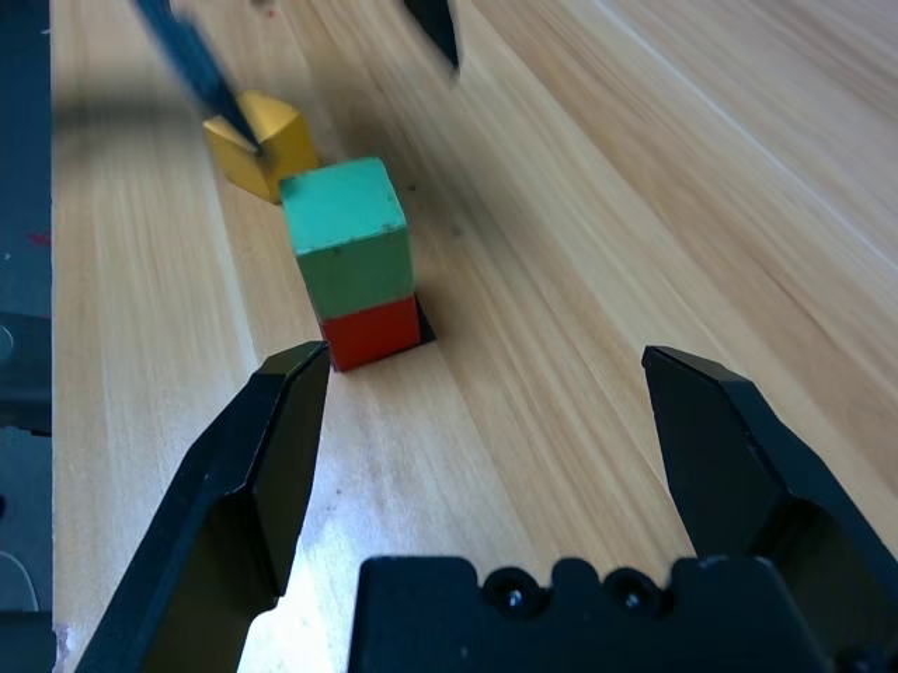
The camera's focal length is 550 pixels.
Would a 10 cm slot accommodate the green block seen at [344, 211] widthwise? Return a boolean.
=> True
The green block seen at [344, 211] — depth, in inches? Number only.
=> 7.9
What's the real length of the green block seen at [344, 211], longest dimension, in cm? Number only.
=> 5.6
